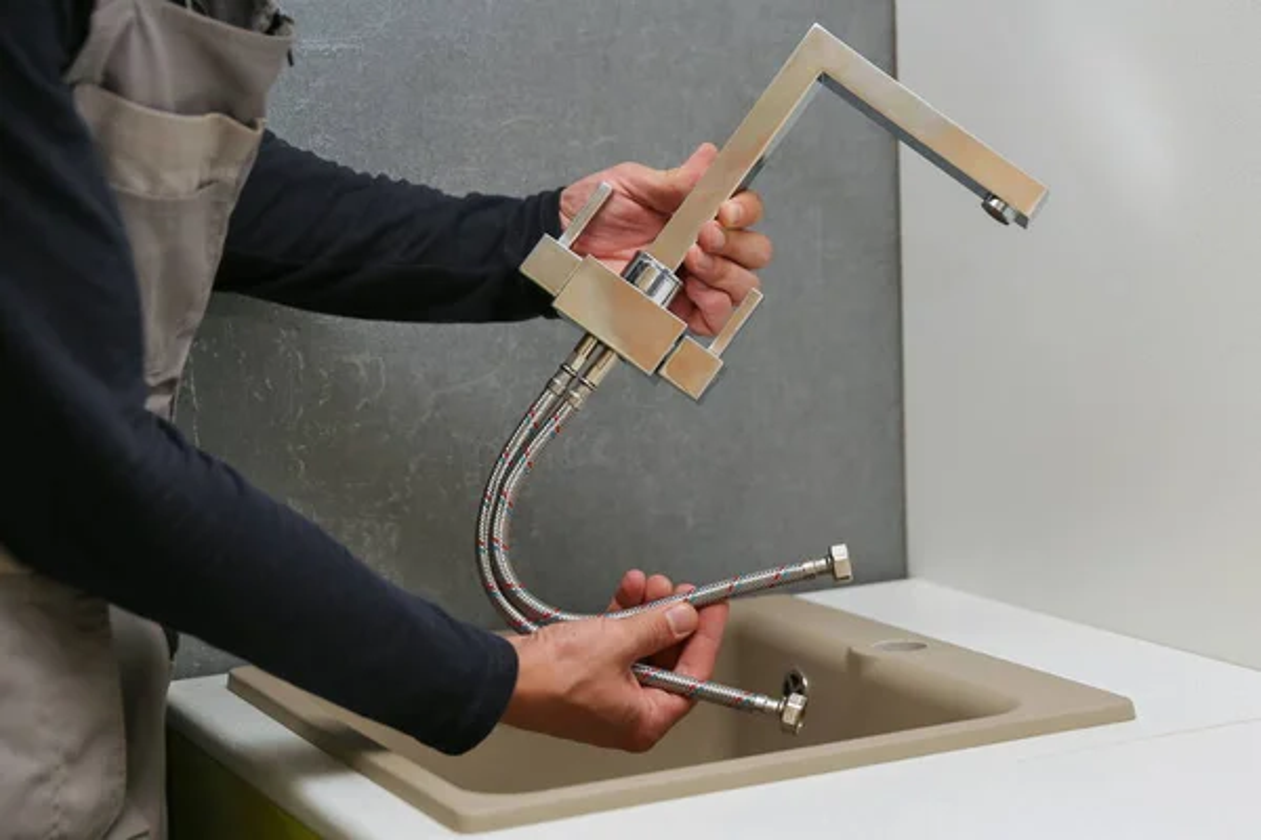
Question: What's the distance to the faucet spout at (879,108) from the camera position?
[A] 1.79 m
[B] 1.26 m
Answer: A

Question: the depth at the braided flexible hose at (545,614)?
[A] 3.88 m
[B] 1.85 m
Answer: B

